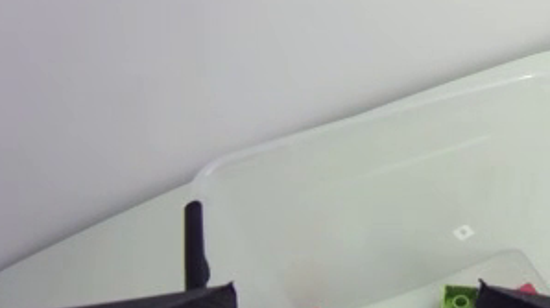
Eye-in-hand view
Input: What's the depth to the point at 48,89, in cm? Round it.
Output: 47 cm or so.
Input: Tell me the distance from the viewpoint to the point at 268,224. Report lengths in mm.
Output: The camera is 296 mm from the point at 268,224.
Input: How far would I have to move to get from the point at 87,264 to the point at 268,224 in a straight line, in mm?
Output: Best guess: 338 mm.
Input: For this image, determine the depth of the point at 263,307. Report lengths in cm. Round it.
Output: Roughly 27 cm.
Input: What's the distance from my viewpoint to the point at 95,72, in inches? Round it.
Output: Roughly 19 in.
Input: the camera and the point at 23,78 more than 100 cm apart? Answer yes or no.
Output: no
